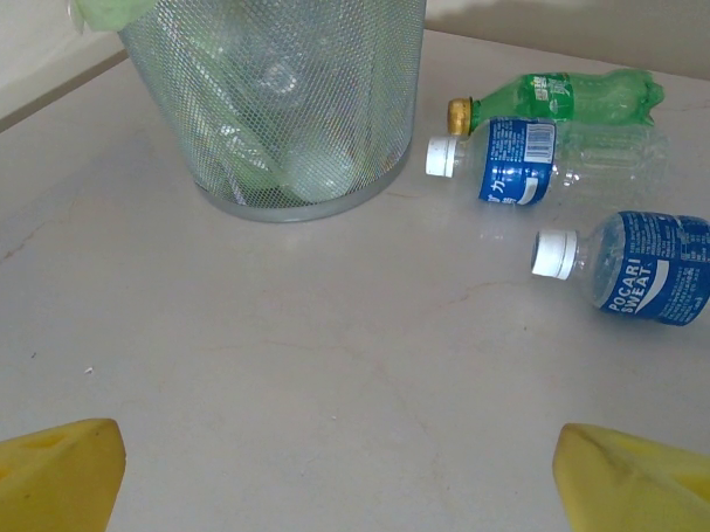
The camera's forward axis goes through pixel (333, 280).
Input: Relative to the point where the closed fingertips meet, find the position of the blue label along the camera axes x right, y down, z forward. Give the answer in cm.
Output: 13.9, -11.9, 22.4
